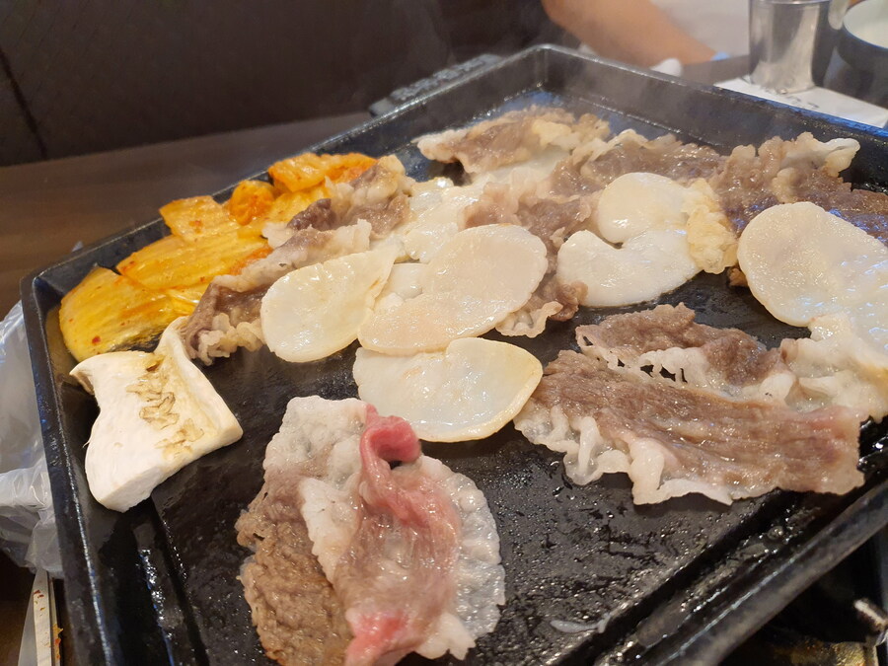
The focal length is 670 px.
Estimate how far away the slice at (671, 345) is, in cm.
24.9
